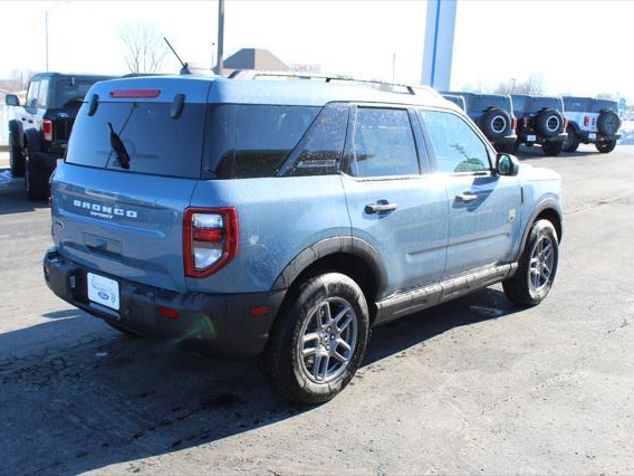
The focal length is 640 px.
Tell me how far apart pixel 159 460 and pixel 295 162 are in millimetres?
1775

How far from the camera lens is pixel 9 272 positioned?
656cm

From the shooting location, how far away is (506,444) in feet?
11.9

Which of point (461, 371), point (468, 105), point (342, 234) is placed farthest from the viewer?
point (468, 105)

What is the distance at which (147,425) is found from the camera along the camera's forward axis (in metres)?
3.60

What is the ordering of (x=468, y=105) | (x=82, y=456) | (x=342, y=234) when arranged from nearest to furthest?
(x=82, y=456) < (x=342, y=234) < (x=468, y=105)

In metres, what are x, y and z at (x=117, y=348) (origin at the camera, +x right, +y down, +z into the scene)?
(-1.45, 0.80, 4.66)

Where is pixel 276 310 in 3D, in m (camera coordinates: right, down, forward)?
(-0.23, 0.40, 3.55)

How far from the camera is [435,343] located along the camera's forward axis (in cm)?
509

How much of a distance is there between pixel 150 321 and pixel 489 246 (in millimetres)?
2942

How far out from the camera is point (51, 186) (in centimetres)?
434

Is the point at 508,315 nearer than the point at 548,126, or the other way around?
the point at 508,315

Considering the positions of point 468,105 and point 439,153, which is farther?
point 468,105

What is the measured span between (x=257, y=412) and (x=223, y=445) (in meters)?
0.41

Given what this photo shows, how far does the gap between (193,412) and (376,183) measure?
5.96ft

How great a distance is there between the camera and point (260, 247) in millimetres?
3434

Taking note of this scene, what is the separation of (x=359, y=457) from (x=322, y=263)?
1167mm

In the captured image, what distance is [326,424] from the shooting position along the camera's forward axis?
12.2 feet

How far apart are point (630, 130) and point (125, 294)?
46912mm

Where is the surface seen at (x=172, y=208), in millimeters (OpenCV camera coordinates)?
(-759, -155, 3361)

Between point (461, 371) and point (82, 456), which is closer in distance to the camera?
point (82, 456)

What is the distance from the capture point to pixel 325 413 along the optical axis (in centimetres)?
386

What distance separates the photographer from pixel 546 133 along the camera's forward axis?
22.7 m
